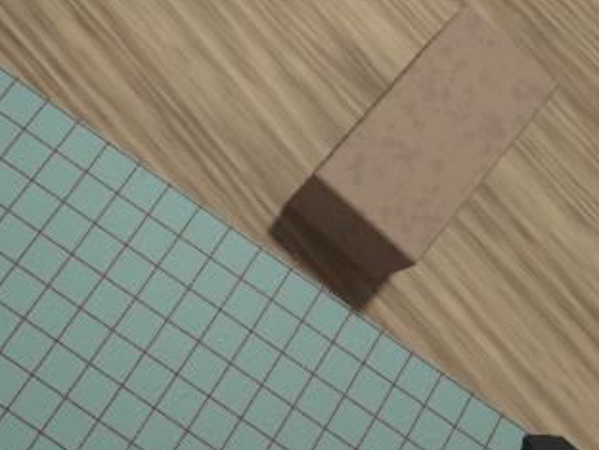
Question: Can you estimate how far the box at column 423, row 146 is from the surface at column 305, row 89?
Answer: I'd say 5.2 cm.

Question: Give the depth of the box at column 423, row 146 relative to the camera.
Answer: Somewhere near 21.6 cm.

Question: what is distance of the surface at column 433, row 138 to the camera
Answer: Estimated at 21.7 cm.

Question: How far is the surface at column 213, row 406 from where the picture was taken?
Answer: It's roughly 22.2 cm from the lens.

